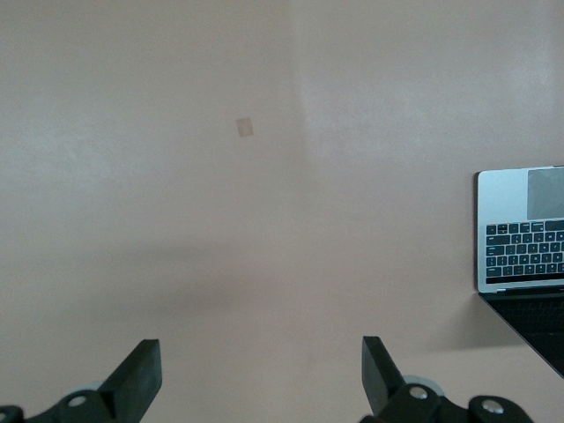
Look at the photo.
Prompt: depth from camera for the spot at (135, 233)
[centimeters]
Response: 58.5

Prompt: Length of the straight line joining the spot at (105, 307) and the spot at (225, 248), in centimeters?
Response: 24.2

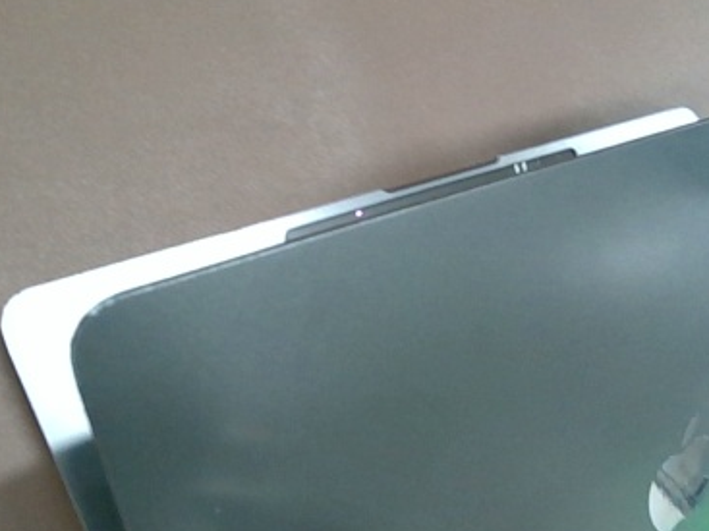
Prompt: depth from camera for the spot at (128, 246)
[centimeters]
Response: 22.4

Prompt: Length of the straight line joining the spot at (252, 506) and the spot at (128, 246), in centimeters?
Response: 9.9

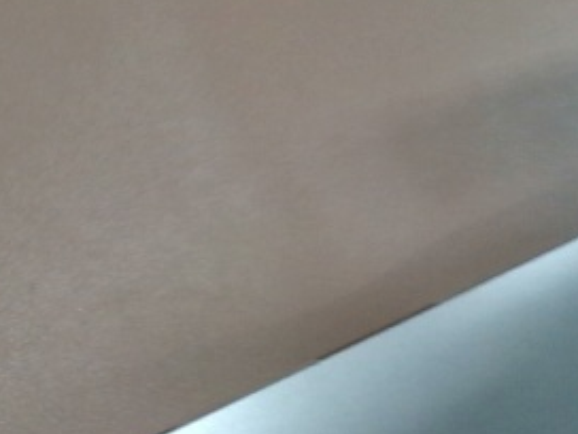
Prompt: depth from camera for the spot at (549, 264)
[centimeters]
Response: 31.3

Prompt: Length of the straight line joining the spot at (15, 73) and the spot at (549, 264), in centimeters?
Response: 20.0

